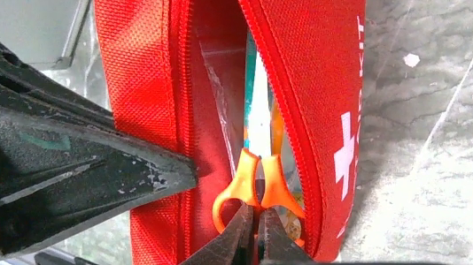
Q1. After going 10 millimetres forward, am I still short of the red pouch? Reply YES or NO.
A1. YES.

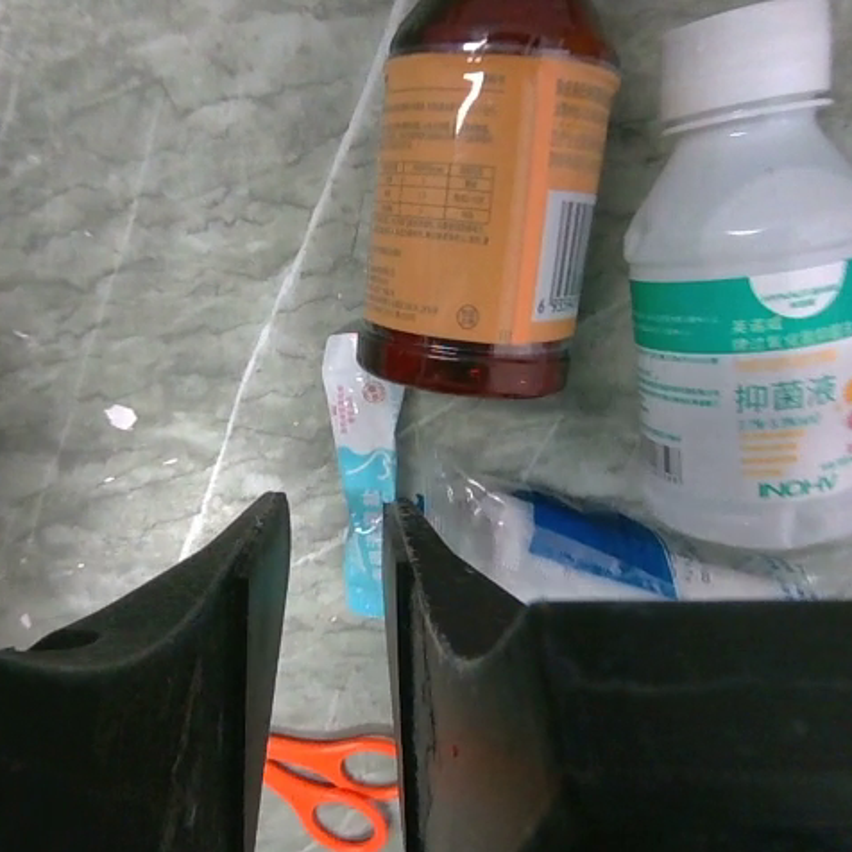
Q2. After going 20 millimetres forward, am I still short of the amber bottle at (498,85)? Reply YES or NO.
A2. YES.

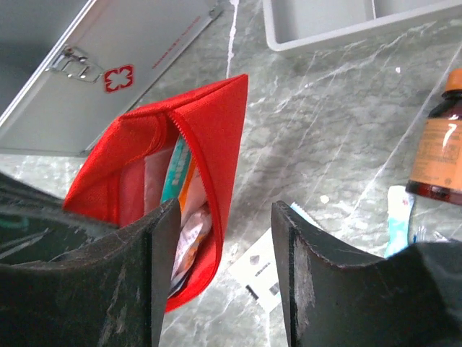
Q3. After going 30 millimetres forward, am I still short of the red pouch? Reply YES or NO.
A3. NO.

